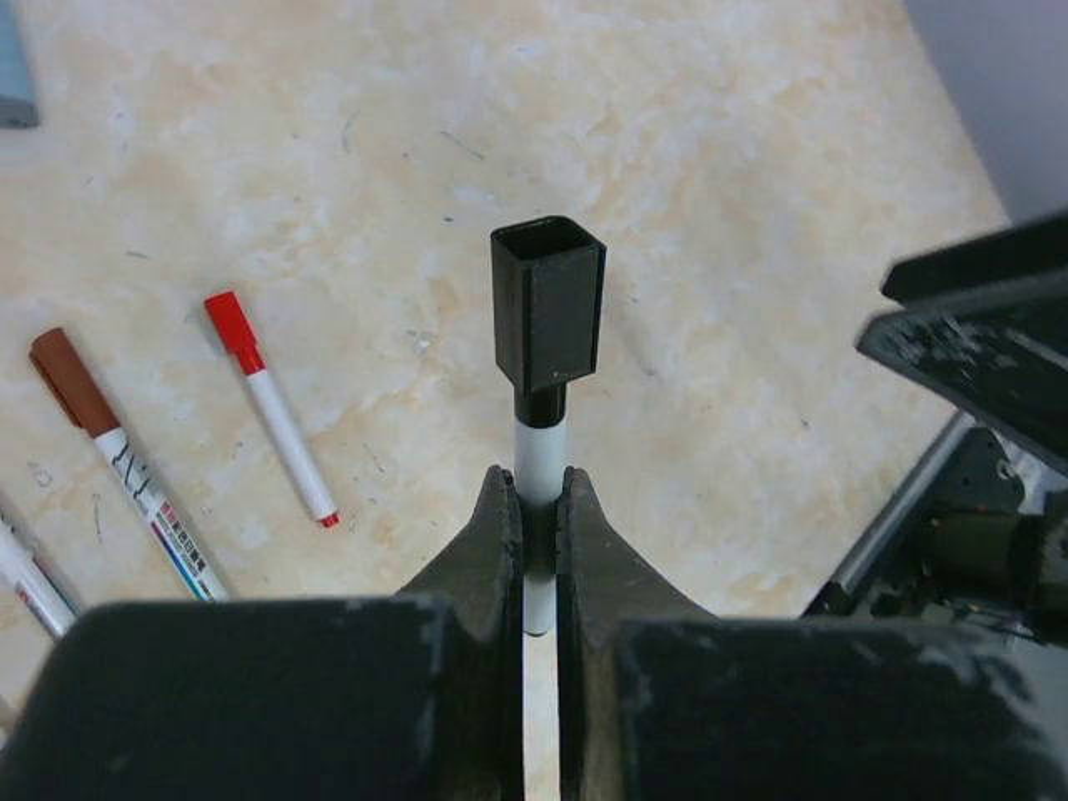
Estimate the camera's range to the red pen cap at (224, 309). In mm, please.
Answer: 258 millimetres.
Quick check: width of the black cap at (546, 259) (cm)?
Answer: About 1.5 centimetres, judging by the image.
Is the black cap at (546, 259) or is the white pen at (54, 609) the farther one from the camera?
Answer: The white pen is the farther one.
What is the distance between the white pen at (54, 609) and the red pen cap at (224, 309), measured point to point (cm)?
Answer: I'd say 12.4 centimetres.
